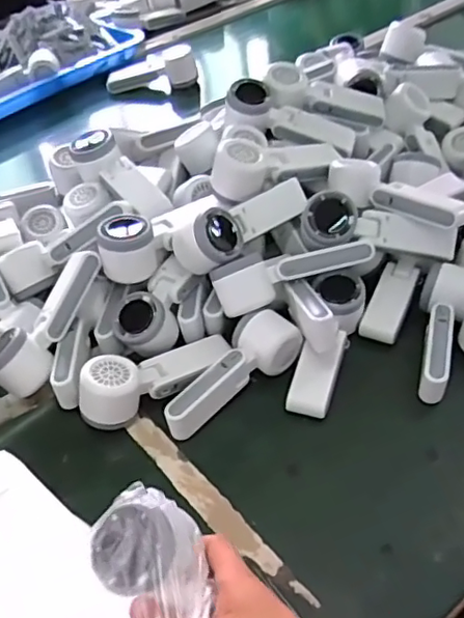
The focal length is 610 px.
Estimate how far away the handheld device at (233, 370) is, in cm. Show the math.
Edges: (165, 417), (295, 325)
Physical size ≈ 16.2 cm
Apparent size = √((295 − 165)² + (417 − 325)²) = 159 px
Distance = focal length × physical size ÷ apparent size = 610 × 16.2 ÷ 159 = 62.2 cm
